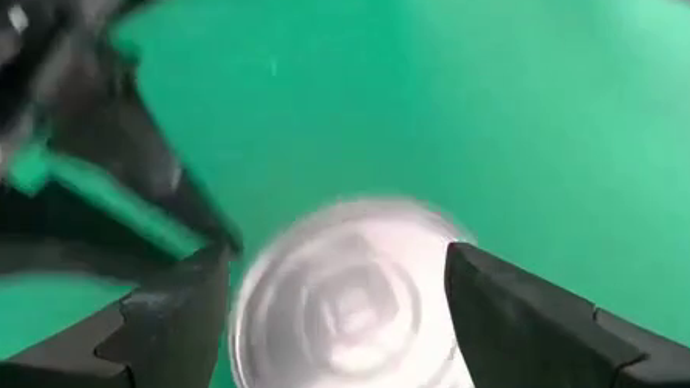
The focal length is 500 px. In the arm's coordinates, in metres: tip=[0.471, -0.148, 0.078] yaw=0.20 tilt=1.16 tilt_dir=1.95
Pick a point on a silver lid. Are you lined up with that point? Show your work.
Silver lid: pixel (351, 377)
Where the gripper would land, going straight down: (402, 356)
Error right in the picture ≈ -0.016 m
Error up in the picture ≈ -0.004 m
Picture right, in the arm's axes = (cos(yaw), sin(yaw)) = (cos(0.20), sin(0.20)) = (0.980, 0.199)
Picture up, in the arm's axes = (-sin(yaw), cos(yaw)) = (-0.199, 0.980)
Move = error right × picture right + error up × picture up = -0.016 × (0.980, 0.199) + (-0.004) × (-0.199, 0.980) = (-0.015, -0.007) m
Goal = tip + move = (0.471, -0.148) + (-0.015, -0.007) = (0.456, -0.155) m
Length of the move = √((-0.015)² + (-0.007)²) = 0.017 m
Lined up (within 0.02 m)? 0.017 < 0.02, so yes
